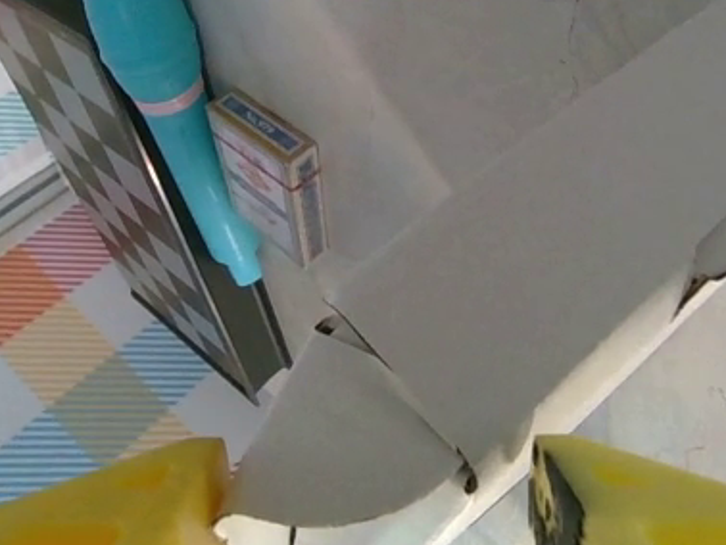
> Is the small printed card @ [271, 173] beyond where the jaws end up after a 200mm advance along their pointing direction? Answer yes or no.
yes
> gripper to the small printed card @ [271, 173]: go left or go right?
left
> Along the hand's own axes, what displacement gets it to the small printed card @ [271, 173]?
left by 49mm, down by 81mm, forward by 261mm
